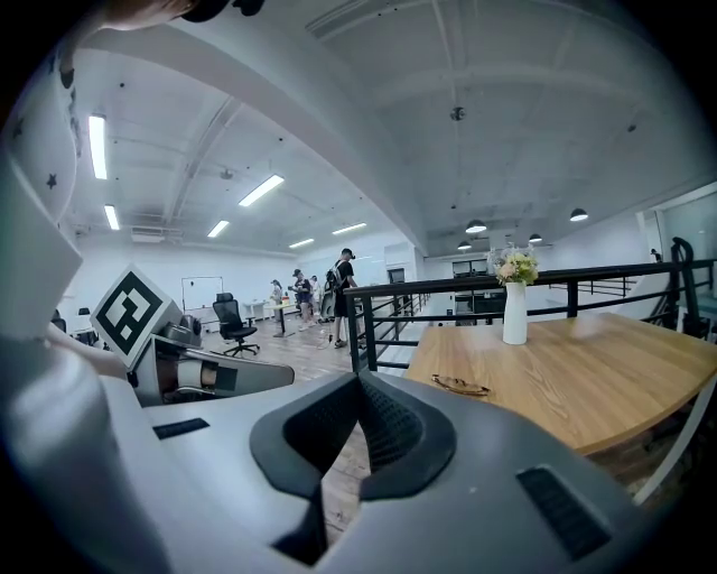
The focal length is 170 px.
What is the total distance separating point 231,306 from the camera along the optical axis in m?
2.690

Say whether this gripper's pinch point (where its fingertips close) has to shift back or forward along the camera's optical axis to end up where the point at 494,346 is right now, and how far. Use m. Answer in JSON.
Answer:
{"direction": "forward", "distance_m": 0.412}

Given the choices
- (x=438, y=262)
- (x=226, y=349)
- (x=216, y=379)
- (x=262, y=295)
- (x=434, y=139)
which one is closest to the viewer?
(x=216, y=379)

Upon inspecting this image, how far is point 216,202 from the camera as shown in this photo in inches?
128.78

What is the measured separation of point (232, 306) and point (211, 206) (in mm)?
3012

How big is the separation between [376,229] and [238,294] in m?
5.052

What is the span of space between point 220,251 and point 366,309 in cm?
554.6

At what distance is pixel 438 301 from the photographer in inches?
257.64

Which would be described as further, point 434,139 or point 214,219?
point 214,219

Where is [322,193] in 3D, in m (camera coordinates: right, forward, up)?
(-0.995, 4.012, 2.492)

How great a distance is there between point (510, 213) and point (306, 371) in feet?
22.095

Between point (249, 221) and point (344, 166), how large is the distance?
462.3cm

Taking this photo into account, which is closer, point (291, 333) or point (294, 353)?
point (294, 353)

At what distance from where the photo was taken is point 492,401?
26.6cm

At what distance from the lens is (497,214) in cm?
421.3

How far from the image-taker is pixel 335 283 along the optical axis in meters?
2.748

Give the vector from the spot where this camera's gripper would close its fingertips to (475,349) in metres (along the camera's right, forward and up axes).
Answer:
(0.432, 0.428, -0.170)

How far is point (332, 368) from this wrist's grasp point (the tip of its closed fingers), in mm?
2263

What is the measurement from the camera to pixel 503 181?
2.842 metres

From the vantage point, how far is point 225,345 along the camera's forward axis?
2835mm

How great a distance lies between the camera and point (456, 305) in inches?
257.28

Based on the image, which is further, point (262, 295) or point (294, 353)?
point (262, 295)

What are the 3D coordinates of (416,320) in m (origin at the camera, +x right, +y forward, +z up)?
(0.371, 1.081, -0.208)

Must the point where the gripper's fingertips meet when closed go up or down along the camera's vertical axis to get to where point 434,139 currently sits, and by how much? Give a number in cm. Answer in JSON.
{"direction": "up", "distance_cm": 254.9}

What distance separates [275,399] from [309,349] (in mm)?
3101

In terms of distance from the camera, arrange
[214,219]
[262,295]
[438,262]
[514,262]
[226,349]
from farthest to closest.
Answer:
[438,262], [262,295], [214,219], [226,349], [514,262]

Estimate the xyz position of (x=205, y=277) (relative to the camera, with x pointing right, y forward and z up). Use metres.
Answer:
(-4.502, 3.904, 0.332)
